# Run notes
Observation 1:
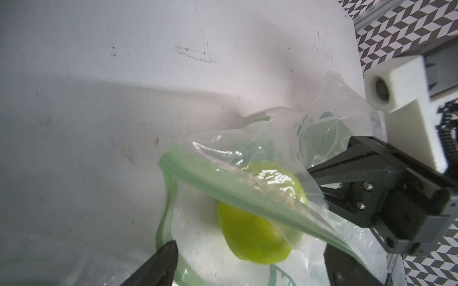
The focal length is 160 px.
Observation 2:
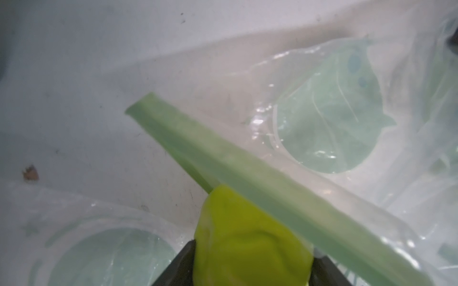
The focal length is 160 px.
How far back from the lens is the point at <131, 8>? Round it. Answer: 11 cm.
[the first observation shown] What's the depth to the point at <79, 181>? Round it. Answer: 9 cm.
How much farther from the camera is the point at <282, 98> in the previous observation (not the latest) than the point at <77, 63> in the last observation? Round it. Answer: 13 cm.
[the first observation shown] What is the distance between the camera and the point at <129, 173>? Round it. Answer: 11 cm.
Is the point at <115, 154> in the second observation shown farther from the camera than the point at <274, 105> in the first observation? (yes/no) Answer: No.
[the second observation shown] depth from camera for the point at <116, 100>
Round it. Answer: 11 cm.
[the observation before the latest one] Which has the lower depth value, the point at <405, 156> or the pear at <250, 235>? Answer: The pear at <250, 235>.
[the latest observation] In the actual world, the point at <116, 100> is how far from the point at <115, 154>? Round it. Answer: 4 cm.
